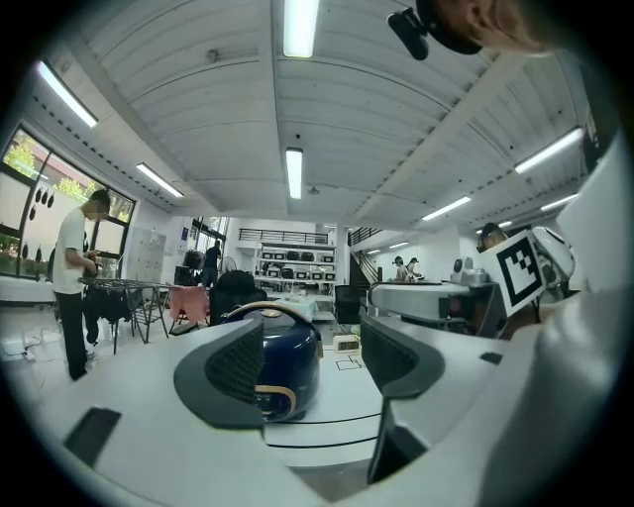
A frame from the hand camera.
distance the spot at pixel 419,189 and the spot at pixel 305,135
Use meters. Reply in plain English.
Close to 2.39 metres.
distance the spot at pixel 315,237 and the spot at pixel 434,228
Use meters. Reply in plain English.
Close to 4.21 metres.
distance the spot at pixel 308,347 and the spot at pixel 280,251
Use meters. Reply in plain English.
Close to 3.23 metres.
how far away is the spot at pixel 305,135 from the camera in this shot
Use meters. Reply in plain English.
I'd estimate 1.66 metres.
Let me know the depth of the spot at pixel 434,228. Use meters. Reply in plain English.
That's 3.95 metres.
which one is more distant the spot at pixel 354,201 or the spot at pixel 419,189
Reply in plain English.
the spot at pixel 354,201
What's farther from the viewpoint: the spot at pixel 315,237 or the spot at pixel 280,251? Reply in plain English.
My answer is the spot at pixel 315,237.
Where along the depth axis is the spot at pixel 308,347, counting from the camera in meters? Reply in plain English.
That's 0.31 metres.
